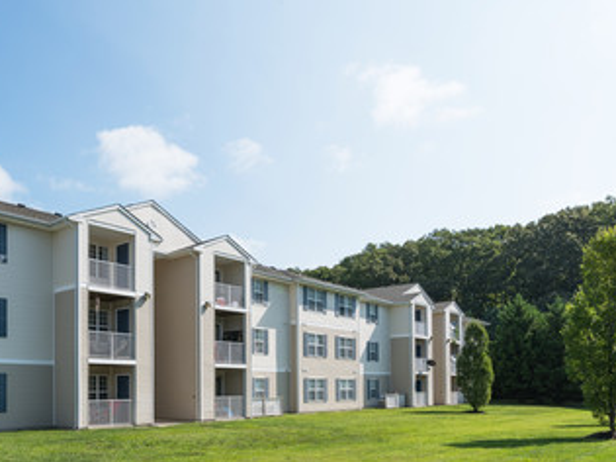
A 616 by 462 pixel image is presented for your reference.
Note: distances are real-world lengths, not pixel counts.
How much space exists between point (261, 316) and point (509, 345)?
86.6 ft

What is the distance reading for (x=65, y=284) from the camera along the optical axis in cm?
2303

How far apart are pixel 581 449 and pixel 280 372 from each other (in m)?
20.2

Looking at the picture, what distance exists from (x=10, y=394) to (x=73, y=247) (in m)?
5.41

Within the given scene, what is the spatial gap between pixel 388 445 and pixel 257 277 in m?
16.9

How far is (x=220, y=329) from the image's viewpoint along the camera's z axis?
3140 cm

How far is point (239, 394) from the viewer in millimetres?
30580

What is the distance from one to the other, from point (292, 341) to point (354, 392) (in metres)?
7.16

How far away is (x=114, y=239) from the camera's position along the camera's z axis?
25.7 meters

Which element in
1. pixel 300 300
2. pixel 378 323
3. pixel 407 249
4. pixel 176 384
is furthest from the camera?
pixel 407 249

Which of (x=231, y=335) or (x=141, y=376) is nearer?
(x=141, y=376)

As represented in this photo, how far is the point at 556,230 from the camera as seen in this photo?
227 ft

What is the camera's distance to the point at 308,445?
17613mm

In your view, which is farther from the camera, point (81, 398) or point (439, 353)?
point (439, 353)

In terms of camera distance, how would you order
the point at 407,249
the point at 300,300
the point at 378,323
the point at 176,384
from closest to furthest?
1. the point at 176,384
2. the point at 300,300
3. the point at 378,323
4. the point at 407,249

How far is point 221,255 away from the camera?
96.3 ft

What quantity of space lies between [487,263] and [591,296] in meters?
51.5

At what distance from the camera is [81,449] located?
15666 mm

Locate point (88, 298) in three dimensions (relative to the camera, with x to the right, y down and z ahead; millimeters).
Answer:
(-8150, 2516, 24416)

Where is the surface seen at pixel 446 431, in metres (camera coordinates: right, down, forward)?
(4.29, 6.36, 22.26)

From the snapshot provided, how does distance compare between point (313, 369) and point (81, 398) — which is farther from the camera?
point (313, 369)

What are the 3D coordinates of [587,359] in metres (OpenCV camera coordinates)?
(7.98, 3.76, 21.22)

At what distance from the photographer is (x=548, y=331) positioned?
173 feet
